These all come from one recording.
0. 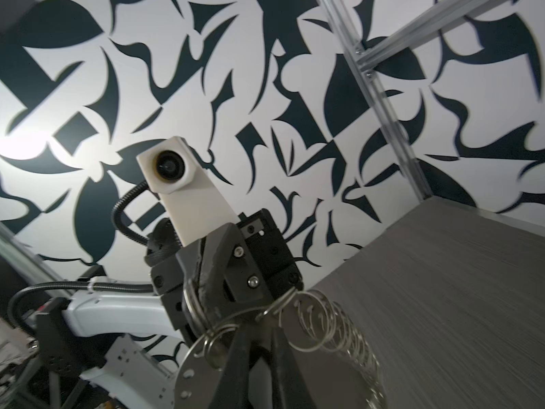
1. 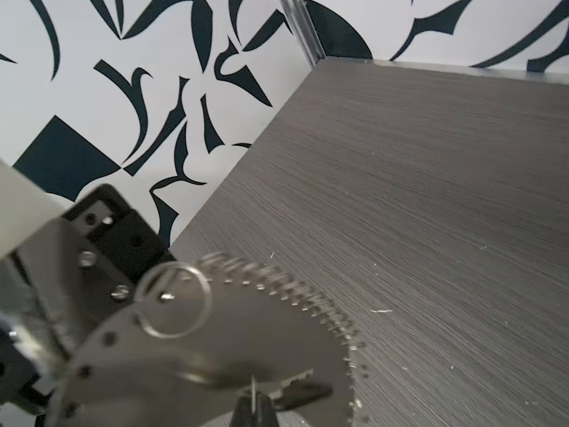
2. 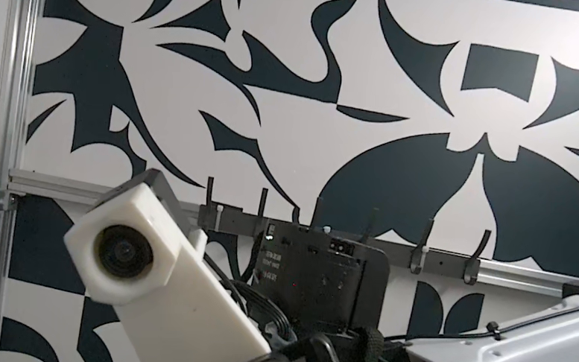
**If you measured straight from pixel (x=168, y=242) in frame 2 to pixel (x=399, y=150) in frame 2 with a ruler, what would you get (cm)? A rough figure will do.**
63 centimeters

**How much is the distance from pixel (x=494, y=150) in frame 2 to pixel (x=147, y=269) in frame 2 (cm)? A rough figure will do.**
69 centimeters

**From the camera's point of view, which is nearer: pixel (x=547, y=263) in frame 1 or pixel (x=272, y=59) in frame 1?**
Pixel (x=547, y=263) in frame 1

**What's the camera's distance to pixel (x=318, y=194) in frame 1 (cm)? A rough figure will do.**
50 centimeters

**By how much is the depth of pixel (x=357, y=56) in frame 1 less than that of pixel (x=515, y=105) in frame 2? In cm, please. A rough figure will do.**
10 centimeters

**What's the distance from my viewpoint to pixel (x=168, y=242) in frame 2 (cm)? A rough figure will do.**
17 centimeters

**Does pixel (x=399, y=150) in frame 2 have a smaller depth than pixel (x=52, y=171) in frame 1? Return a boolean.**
False

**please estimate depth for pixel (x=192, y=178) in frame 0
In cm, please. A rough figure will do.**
17 centimeters

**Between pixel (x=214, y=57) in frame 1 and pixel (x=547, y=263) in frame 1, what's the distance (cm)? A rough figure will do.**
61 centimeters

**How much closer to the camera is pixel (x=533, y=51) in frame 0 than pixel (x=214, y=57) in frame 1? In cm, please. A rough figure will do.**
30 centimeters

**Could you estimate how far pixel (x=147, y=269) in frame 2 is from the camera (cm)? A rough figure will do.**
17 centimeters

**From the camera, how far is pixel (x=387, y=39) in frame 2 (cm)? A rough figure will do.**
77 centimeters

